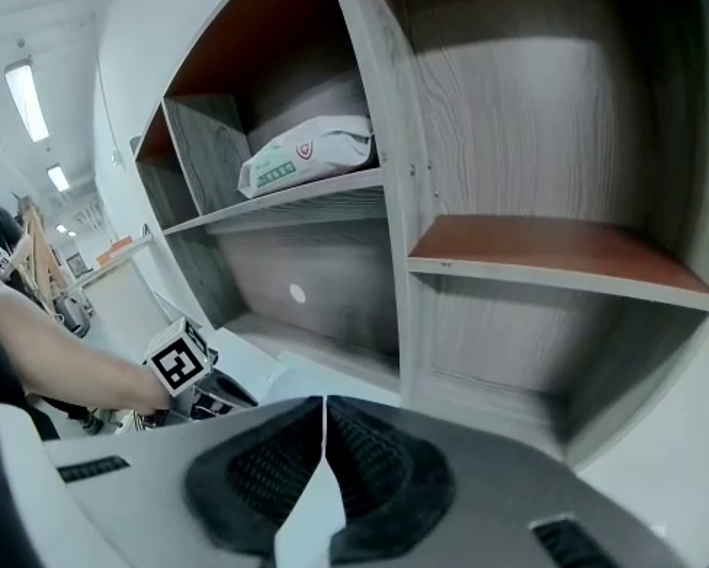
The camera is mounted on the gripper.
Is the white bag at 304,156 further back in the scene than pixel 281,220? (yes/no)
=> no
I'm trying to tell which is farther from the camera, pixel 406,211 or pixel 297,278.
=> pixel 297,278
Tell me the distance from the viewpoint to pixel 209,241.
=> 55.7 cm
